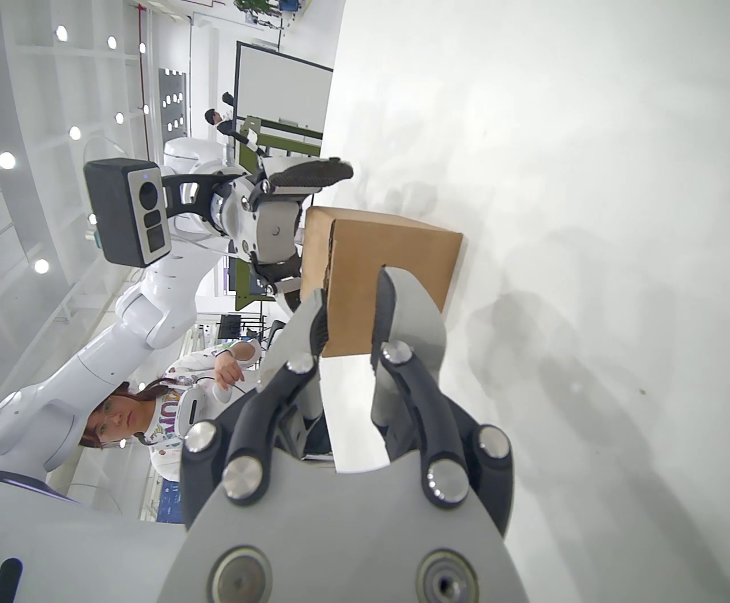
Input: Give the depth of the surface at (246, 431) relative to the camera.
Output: 6.4 cm from the camera.
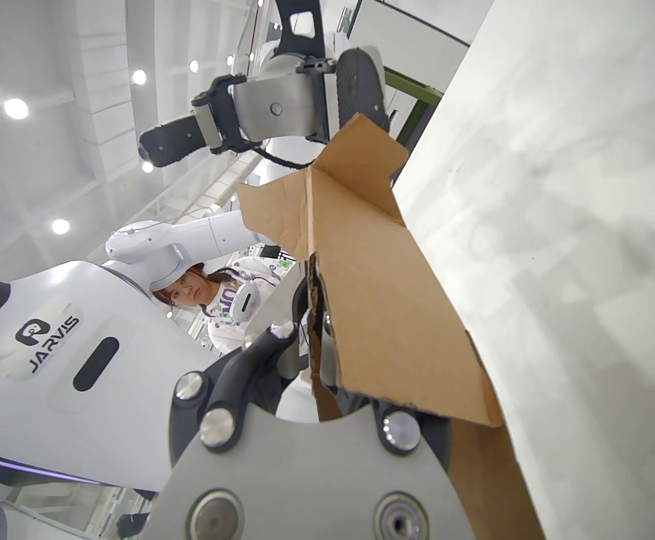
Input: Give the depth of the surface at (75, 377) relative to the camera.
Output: 25.4 cm from the camera.
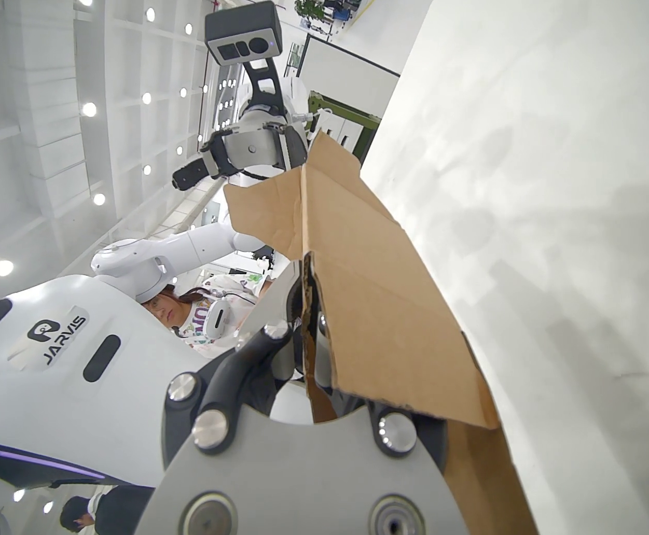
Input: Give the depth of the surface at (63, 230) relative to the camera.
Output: 359.1 cm from the camera.
